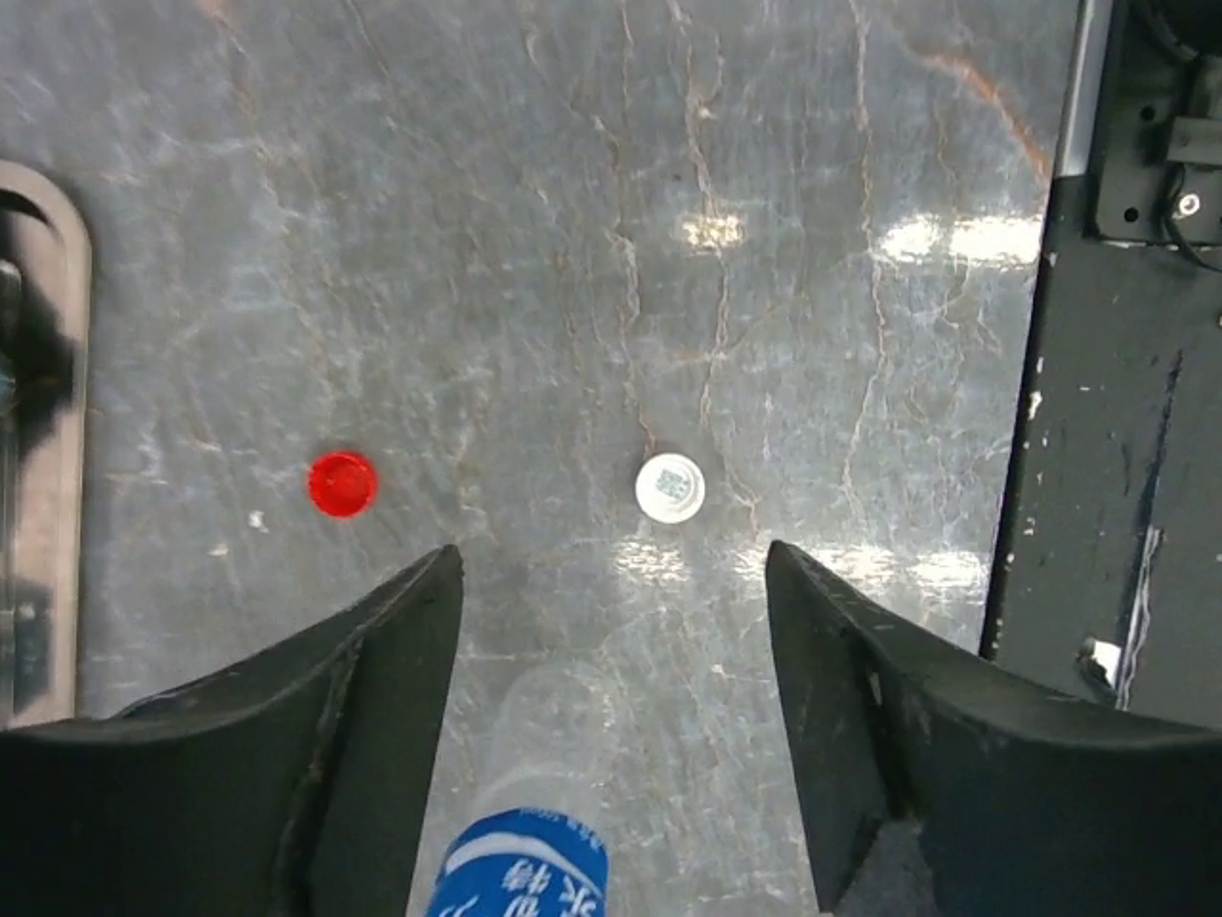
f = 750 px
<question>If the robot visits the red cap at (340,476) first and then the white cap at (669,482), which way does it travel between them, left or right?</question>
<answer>right</answer>
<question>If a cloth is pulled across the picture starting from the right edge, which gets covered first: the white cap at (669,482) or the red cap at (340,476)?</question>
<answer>the white cap</answer>
